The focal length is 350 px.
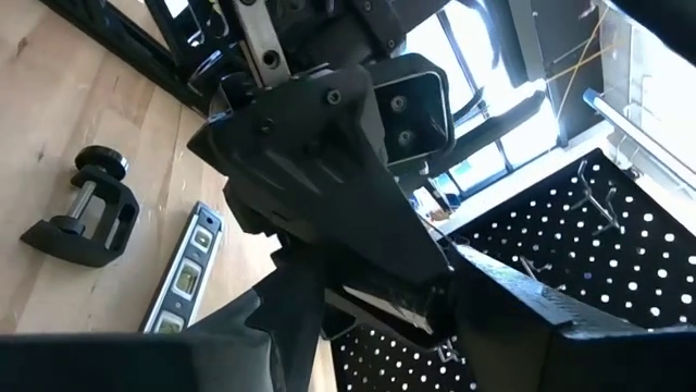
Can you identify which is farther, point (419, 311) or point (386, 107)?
point (386, 107)

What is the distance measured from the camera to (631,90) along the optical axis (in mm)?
3587

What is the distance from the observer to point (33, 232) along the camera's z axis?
0.257 m

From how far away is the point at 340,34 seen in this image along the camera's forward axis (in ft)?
0.477

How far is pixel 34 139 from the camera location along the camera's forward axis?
0.309 meters

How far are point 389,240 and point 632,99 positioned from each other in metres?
4.647

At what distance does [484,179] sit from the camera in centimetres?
449.6

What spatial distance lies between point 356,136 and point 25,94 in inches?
15.13

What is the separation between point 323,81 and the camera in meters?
0.114

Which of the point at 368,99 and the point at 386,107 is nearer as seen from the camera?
the point at 368,99

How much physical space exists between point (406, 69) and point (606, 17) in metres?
4.477

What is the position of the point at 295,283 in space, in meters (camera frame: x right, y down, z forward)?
(-0.013, 0.019, 0.077)

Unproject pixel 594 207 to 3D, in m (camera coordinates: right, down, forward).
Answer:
(0.249, 0.011, 0.364)

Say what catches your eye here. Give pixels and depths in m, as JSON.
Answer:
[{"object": "level", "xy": [183, 277], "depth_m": 0.347}]

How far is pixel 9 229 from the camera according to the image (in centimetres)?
25.8

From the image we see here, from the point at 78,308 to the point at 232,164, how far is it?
0.845ft

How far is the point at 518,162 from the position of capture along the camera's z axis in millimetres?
4265

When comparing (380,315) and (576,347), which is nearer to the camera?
(576,347)
